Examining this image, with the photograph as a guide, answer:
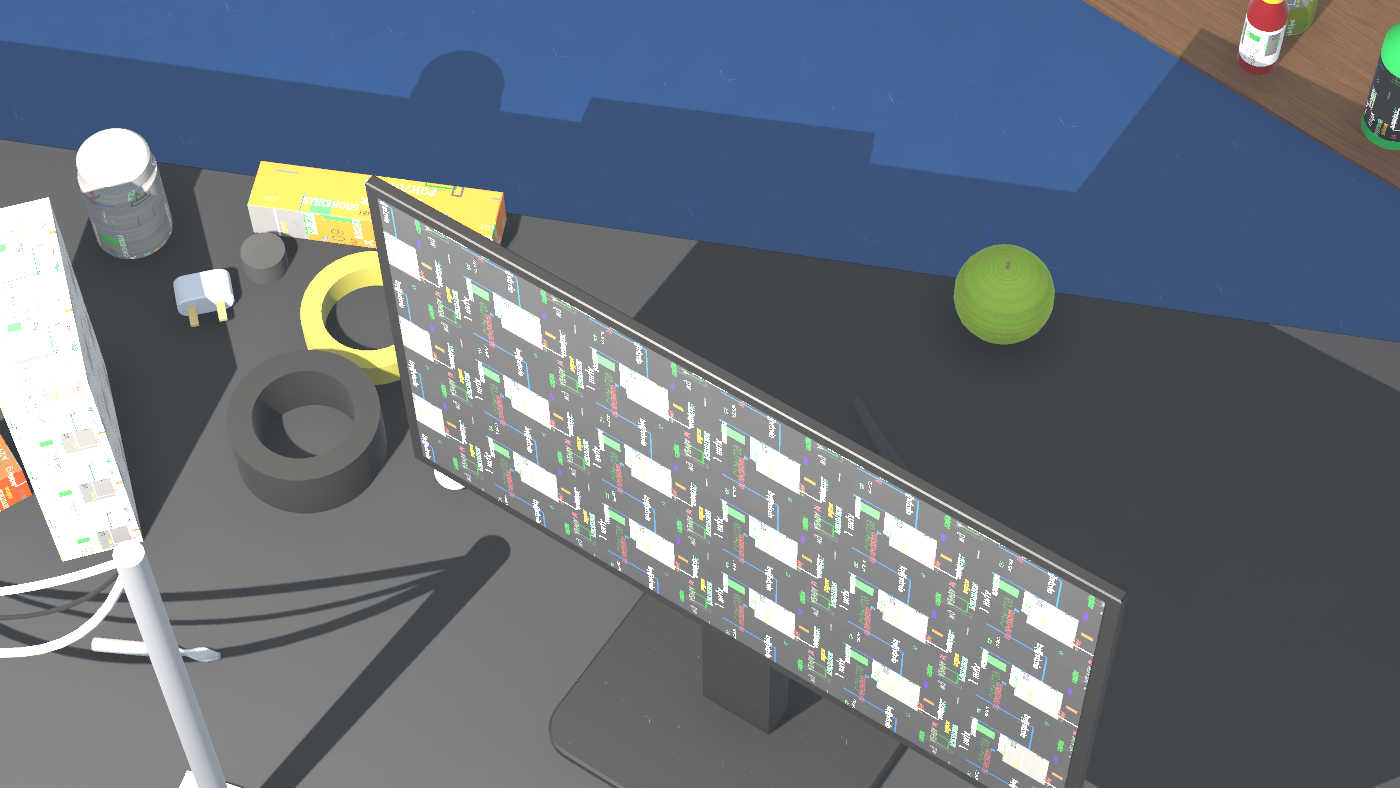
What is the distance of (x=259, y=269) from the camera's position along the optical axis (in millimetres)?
2270

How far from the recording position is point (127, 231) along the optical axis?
226.4cm

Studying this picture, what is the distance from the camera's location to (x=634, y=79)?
10.904 feet

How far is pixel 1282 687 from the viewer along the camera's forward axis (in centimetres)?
209.2

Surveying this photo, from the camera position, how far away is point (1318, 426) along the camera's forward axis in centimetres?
220.8

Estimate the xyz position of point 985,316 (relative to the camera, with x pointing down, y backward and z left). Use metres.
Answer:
(-0.058, -2.203, -0.214)

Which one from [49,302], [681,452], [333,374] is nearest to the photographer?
[681,452]

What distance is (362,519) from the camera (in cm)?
217.4

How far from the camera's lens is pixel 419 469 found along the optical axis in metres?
2.20

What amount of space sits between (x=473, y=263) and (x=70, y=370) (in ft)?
1.21

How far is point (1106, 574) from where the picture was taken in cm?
214.3

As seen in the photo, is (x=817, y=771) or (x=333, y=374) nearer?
(x=817, y=771)

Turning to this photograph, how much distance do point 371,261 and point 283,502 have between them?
0.704 feet

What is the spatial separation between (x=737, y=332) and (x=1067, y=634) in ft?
2.10

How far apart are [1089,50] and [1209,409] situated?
1192 mm

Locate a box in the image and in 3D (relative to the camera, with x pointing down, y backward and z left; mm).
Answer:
[59,389], at (-3, -1979, 430)

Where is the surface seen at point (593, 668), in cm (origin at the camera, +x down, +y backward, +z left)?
(19.5, -209.6, 7.6)

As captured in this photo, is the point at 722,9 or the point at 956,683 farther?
the point at 722,9
